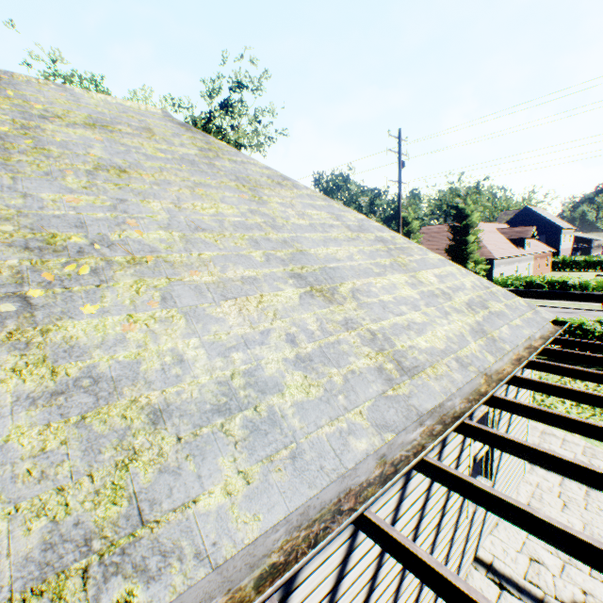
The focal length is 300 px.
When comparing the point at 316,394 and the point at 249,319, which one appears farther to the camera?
the point at 249,319

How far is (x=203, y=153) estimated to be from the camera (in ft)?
17.1

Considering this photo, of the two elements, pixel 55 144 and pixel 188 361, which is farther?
pixel 55 144

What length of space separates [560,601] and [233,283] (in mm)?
6218

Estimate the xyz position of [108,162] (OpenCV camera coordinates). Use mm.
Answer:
(-2438, -1758, 3814)

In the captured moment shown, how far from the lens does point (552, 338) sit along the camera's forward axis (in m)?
5.13

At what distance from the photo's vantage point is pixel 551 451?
2.55 m

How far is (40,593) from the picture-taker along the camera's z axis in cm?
122

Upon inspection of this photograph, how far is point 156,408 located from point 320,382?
1.25 metres

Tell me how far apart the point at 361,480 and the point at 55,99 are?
6457mm

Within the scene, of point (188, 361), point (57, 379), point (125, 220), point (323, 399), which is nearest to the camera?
point (57, 379)

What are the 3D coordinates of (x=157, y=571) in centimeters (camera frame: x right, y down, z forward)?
(-66, 124, 139)

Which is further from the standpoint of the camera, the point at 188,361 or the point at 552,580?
the point at 552,580

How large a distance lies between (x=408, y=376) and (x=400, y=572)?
7.23 feet

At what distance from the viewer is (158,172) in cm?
411

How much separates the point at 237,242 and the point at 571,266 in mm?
62555

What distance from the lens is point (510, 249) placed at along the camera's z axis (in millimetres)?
36719

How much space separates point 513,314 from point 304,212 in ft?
13.2

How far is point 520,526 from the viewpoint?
2045mm

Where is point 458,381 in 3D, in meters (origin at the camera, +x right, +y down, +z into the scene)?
(1.70, 0.86, 3.27)

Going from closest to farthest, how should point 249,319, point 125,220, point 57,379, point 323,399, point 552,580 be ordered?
point 57,379
point 323,399
point 249,319
point 125,220
point 552,580

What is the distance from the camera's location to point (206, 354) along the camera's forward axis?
2.32 metres

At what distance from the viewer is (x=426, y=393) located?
294 centimetres
